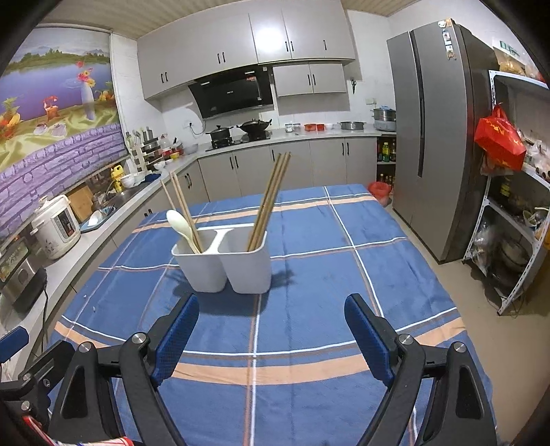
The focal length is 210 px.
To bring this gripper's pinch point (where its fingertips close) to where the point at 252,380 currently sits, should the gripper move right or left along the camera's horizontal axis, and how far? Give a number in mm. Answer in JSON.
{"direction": "left", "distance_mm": 25}

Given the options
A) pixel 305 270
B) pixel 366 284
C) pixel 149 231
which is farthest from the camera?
pixel 149 231

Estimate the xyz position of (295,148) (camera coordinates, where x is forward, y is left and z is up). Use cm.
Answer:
(205.7, -24.7, 92.8)

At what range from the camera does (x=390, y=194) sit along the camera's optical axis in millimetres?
2111

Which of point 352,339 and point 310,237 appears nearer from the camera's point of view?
point 352,339

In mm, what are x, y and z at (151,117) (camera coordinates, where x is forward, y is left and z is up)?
(1996, 1488, 1498)

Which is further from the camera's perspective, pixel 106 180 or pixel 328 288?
pixel 106 180

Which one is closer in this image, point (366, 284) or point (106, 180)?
point (366, 284)

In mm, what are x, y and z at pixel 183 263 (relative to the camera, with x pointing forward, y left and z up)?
(320, 142, -41)

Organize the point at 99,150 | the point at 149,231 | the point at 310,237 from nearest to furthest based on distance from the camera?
the point at 310,237
the point at 149,231
the point at 99,150

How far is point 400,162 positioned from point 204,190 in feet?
6.796

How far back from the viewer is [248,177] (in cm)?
223.6

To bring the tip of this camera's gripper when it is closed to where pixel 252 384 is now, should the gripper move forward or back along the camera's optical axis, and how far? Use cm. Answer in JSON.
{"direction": "forward", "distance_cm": 8.8}

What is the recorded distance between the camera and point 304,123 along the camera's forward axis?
7.755ft

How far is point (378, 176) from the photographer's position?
2.238m

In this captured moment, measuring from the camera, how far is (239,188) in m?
2.310

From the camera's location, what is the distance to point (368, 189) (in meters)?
2.100

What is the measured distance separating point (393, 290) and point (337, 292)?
0.097 meters

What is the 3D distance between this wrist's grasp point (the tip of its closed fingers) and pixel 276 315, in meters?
0.195

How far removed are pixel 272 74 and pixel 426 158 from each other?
1.847 metres

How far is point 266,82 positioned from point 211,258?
239.6cm

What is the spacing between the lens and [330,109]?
2234mm

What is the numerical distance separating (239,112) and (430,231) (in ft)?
8.003

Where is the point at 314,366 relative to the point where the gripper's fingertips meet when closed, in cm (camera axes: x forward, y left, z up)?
(9.7, -5.3, -12.6)

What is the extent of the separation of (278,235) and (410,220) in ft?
5.565

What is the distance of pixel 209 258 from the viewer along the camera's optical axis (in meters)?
0.306

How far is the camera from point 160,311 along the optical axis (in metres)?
0.335
